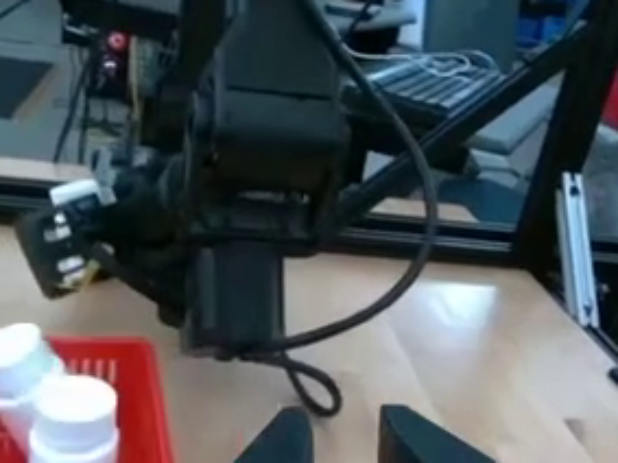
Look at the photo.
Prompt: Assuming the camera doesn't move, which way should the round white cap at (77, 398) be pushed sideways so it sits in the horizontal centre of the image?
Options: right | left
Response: right

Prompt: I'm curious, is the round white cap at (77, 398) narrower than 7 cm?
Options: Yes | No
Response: Yes

